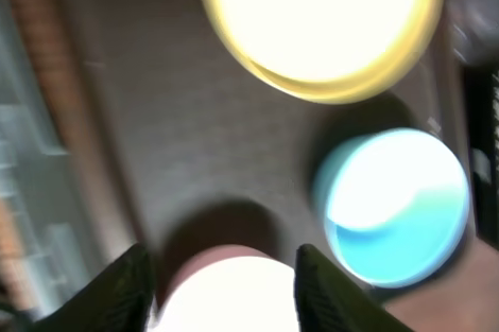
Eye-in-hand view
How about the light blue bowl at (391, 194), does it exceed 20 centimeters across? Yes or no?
no
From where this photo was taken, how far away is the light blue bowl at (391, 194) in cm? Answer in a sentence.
The distance from the camera to the light blue bowl at (391, 194) is 30.7 centimeters.
